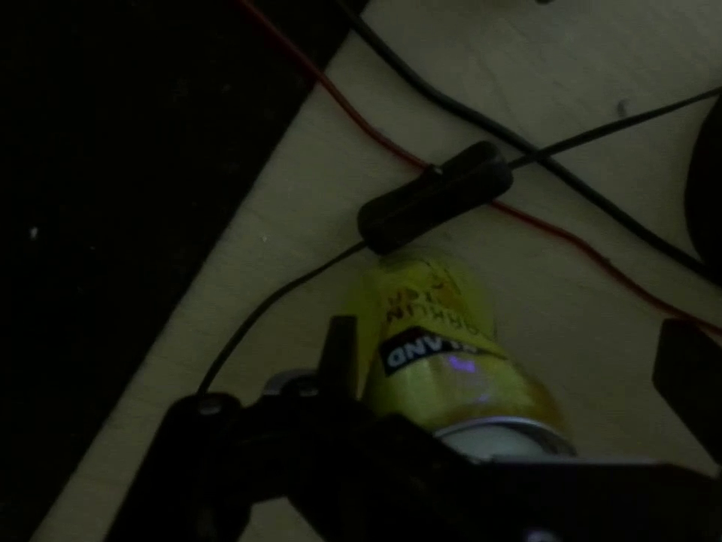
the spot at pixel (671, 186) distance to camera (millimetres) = 227
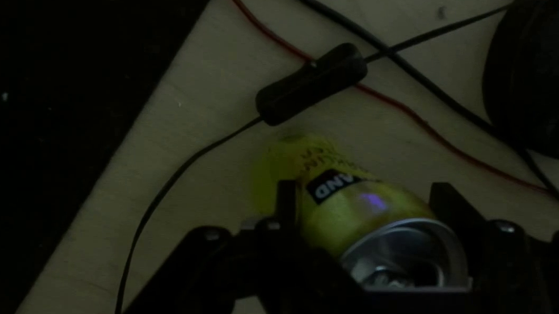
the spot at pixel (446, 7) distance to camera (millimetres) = 212
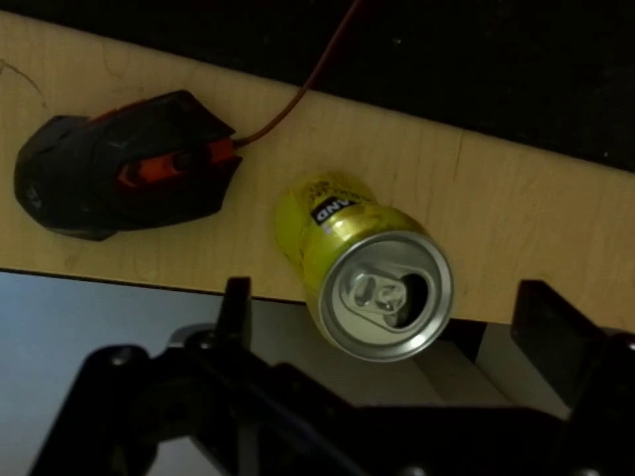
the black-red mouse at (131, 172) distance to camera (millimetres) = 224
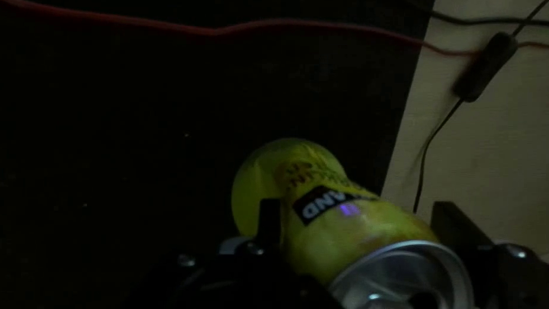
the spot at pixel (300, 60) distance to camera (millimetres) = 307
